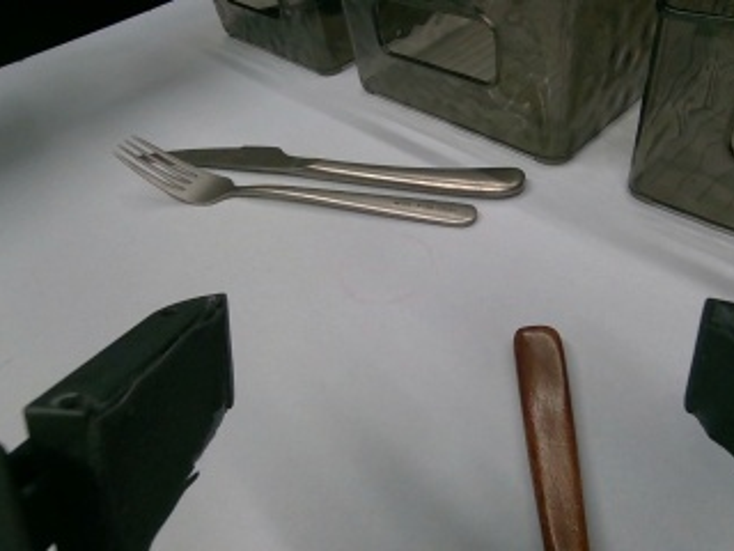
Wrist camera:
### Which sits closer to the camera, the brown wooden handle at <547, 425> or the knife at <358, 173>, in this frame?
The brown wooden handle is nearer.

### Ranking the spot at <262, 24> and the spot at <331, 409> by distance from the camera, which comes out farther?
The spot at <262, 24> lies farther out.

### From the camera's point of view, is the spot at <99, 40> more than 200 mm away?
yes

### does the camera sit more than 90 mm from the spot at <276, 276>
yes

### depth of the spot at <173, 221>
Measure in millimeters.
I'd estimate 263 mm.

